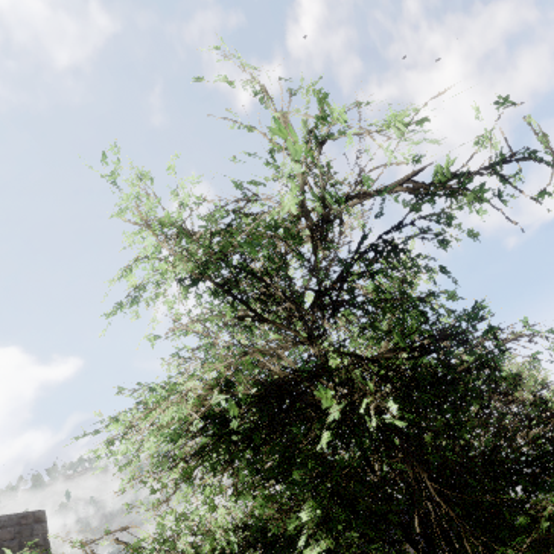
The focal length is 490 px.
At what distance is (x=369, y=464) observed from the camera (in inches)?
157

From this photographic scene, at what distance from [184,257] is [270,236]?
0.51 m

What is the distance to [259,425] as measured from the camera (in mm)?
3219

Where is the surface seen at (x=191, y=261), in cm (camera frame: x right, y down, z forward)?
(-43, -6, 277)

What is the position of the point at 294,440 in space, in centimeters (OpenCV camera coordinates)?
(13, 112, 321)

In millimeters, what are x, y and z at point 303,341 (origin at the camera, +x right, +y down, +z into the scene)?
(187, 426, 3096)

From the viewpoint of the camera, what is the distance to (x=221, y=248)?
292 cm

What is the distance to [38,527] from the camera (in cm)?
1414

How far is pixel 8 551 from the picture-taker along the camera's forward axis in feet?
14.8

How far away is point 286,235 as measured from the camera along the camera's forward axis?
2867mm

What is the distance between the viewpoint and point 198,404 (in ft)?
10.6

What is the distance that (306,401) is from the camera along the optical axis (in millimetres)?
3244

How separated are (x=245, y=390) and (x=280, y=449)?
53 centimetres

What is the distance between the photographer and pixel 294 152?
5.20 ft
